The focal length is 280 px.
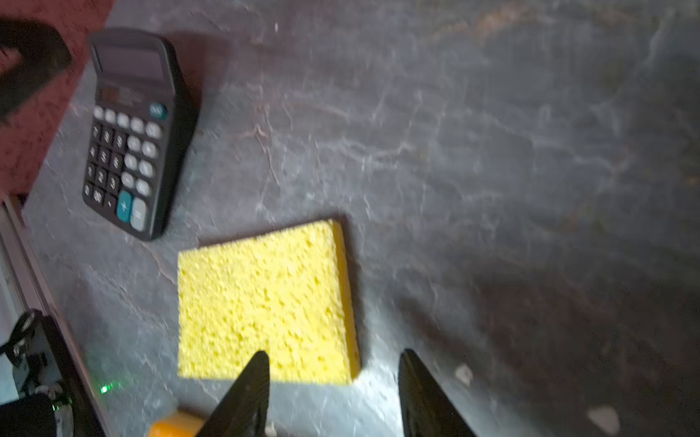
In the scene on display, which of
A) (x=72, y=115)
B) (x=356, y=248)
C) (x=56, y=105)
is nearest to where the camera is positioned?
(x=356, y=248)

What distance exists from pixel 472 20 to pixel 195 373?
0.822ft

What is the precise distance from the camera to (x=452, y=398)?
13.4 centimetres

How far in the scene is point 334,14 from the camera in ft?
0.588

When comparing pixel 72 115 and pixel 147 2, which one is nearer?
pixel 147 2

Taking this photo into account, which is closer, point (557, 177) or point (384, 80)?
point (557, 177)

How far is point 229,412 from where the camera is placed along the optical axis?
0.220 feet

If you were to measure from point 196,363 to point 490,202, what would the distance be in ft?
0.630

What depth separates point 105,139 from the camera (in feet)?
0.734

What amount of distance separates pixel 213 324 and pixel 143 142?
0.145 m

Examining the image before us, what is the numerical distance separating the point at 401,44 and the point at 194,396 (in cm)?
25.3

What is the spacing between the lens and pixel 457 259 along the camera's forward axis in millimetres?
139

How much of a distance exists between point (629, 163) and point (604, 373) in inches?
3.09

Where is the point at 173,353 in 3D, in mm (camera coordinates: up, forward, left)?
(-94, 199, 132)

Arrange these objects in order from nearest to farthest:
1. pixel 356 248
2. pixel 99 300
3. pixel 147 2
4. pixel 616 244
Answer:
1. pixel 616 244
2. pixel 356 248
3. pixel 99 300
4. pixel 147 2

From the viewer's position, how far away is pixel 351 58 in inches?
6.74

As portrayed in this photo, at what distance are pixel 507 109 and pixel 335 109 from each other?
9.2cm

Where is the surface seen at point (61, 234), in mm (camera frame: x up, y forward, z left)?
(-16, 275, 311)

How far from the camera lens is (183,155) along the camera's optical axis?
0.218 metres

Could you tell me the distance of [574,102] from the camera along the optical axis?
12.8 centimetres

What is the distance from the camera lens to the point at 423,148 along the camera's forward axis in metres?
0.150

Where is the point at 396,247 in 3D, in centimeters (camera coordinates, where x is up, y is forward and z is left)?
(-1.4, 15.0, -2.4)

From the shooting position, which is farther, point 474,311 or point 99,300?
point 99,300
